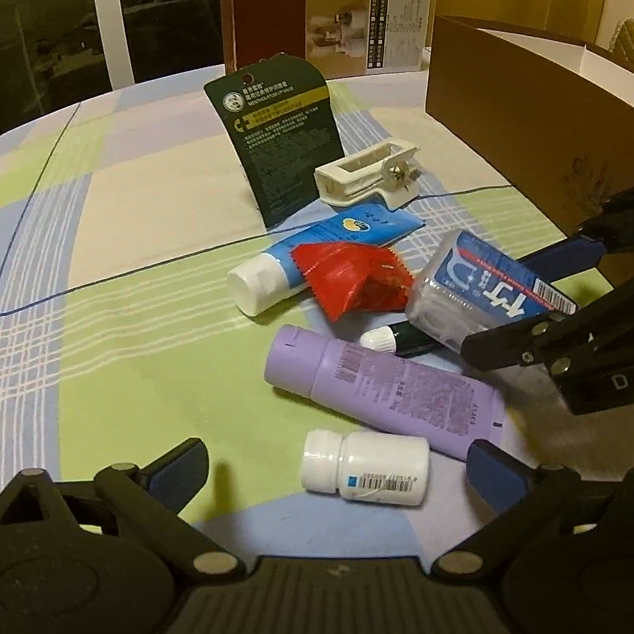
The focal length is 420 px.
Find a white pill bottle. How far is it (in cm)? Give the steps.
Position in the image: (361, 466)
Edges: (302, 459), (428, 472)
Apparent size = √((428 - 302)² + (472 - 459)²) = 127 px
True size ≈ 4.7 cm
Depth = focal length · true size / apparent size = 420 · 4.7 / 127 = 15.5 cm
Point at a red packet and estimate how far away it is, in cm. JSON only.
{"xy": [348, 276], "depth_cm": 19.9}
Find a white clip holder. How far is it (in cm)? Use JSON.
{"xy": [386, 170], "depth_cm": 26.8}
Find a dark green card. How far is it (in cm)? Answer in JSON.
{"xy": [274, 106], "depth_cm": 24.4}
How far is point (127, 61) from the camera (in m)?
1.142
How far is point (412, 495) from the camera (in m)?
0.146
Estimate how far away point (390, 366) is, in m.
0.180
